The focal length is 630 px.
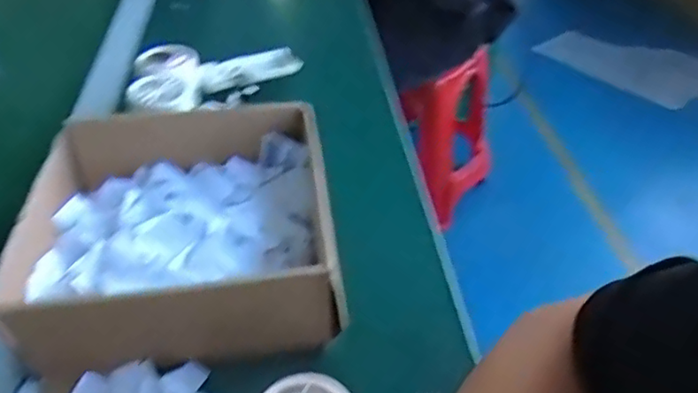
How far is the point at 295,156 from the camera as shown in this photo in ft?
1.697

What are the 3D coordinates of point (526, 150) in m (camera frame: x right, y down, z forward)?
(0.483, -0.126, 1.715)

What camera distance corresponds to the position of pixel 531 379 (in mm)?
325

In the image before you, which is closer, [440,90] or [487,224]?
[440,90]

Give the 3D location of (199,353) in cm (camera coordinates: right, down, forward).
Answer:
(-9.9, 10.3, 40.8)

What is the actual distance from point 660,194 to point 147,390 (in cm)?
171.0

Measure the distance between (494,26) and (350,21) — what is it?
518 millimetres

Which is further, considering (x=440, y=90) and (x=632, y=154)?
(x=632, y=154)

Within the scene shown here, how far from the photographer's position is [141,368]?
1.291ft

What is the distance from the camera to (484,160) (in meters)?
1.678

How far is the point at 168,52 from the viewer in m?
0.637

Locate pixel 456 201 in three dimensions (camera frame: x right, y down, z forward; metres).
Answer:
(0.275, 0.013, 1.605)

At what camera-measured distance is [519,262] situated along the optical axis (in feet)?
5.415

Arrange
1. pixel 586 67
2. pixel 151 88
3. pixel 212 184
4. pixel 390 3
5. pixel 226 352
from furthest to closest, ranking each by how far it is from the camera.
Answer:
pixel 586 67 → pixel 390 3 → pixel 151 88 → pixel 212 184 → pixel 226 352

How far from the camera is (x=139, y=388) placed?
38.4cm

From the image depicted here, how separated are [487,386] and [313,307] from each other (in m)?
0.116

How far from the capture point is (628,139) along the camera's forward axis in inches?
71.26

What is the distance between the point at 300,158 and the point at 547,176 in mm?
1345

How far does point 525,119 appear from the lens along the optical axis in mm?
1762

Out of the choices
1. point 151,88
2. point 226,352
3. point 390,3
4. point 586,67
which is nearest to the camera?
point 226,352

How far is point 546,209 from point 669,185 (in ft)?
1.365

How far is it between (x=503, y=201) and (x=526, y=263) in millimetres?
173

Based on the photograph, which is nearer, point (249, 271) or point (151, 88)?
point (249, 271)
